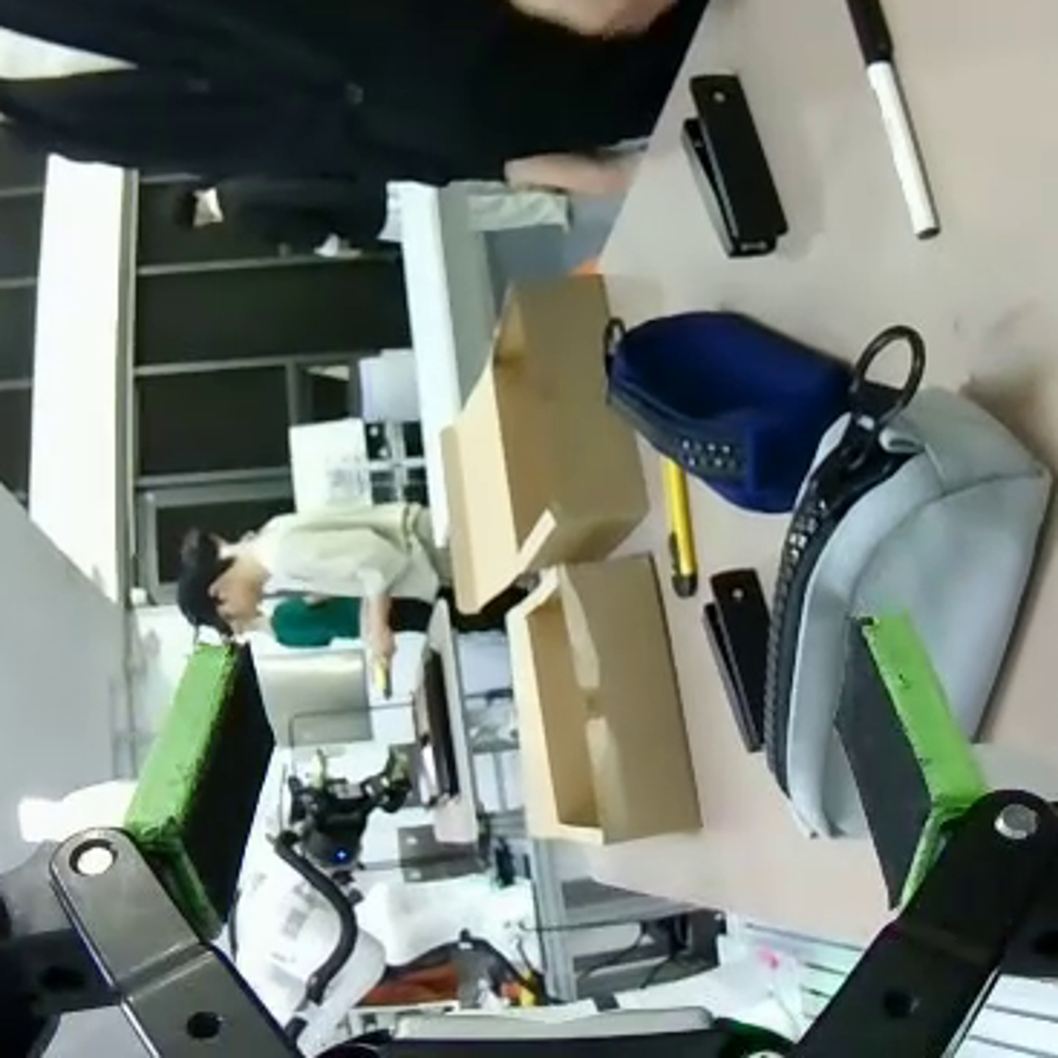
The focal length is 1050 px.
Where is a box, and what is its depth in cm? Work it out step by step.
Position in the image: (606, 753)
Endpoints: (577, 567), (616, 838)
Apparent size = √((616 - 577)² + (838 - 567)²) = 274 px
Actual size ≈ 23.0 cm
Distance from the camera = focal length · actual size / apparent size = 1050 · 23.0 / 274 = 88.1 cm
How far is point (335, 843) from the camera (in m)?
1.20
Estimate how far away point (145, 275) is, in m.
6.33
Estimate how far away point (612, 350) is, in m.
0.69
